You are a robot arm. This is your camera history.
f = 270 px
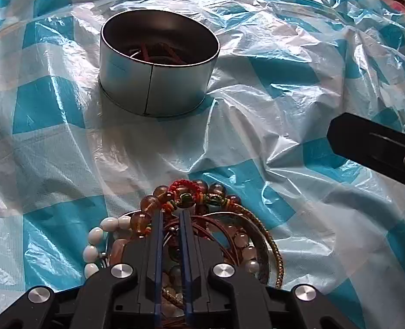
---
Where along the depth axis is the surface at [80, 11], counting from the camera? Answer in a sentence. Measured from the camera, the surface at [80, 11] is 257 mm away.
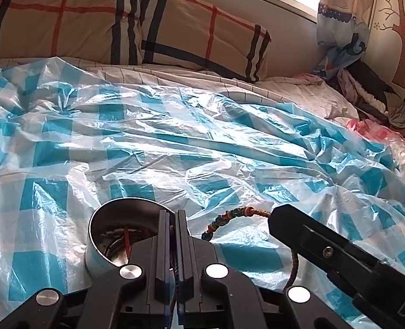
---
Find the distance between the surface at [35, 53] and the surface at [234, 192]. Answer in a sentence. The direct distance between the surface at [35, 53] and the surface at [234, 192] works out to 759 mm.
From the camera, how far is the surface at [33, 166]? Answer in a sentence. Along the camera's viewing axis, the surface at [33, 166] is 323 mm out.
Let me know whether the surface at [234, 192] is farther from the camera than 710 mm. No
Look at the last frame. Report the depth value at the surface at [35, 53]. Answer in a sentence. In camera coordinates, the surface at [35, 53] has a depth of 679 mm.
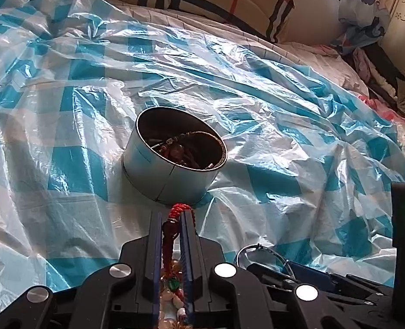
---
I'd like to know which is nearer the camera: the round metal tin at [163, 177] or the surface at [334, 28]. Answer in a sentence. In the comparison between the round metal tin at [163, 177] and the surface at [334, 28], the closer to the camera is the round metal tin at [163, 177].
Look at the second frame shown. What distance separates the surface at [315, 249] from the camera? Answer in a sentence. The surface at [315, 249] appears at a camera distance of 115 mm.
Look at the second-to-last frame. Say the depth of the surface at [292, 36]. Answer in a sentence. The surface at [292, 36] is at a depth of 1221 mm.
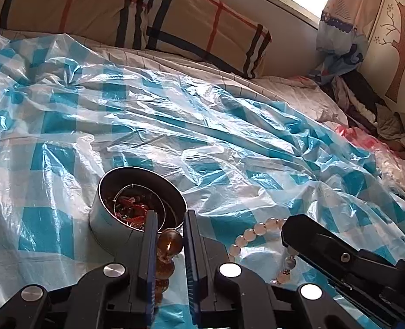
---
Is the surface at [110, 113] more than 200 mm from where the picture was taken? Yes
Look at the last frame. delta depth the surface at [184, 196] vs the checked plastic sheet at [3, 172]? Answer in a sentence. Along the viewing axis, the surface at [184, 196] lies beyond the checked plastic sheet at [3, 172] by 113 mm.
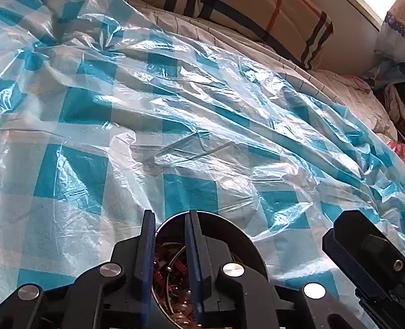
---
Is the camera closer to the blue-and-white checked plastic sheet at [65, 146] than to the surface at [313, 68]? Yes
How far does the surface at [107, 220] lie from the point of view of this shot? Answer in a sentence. The photo places the surface at [107, 220] at a depth of 193 mm.
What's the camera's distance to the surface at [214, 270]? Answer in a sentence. The photo places the surface at [214, 270] at a depth of 85 mm.
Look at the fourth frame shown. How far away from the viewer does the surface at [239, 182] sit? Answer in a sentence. The camera's distance to the surface at [239, 182] comes out to 401 mm.
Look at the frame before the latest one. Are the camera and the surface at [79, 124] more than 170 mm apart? Yes
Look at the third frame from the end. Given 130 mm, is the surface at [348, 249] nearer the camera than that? No
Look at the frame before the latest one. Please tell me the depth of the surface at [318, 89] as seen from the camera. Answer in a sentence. The z-distance from the camera to the surface at [318, 89] is 1258 mm.
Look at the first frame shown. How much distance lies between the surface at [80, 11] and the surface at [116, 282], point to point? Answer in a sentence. A string stretched from the surface at [80, 11] to the surface at [116, 282] would measure 310 mm.
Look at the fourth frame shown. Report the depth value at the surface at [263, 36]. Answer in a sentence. From where the picture was taken, the surface at [263, 36] is about 1107 mm away.
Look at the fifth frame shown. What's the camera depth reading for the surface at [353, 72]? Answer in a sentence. The surface at [353, 72] appears at a camera distance of 1158 mm.
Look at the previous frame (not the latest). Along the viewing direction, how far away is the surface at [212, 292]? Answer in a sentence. The distance from the camera to the surface at [212, 292] is 75 mm.
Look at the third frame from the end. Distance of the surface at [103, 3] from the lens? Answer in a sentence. Seen from the camera, the surface at [103, 3] lies at a depth of 583 mm.
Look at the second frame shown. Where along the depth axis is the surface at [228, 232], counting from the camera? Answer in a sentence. The camera sees the surface at [228, 232] at a depth of 308 mm.
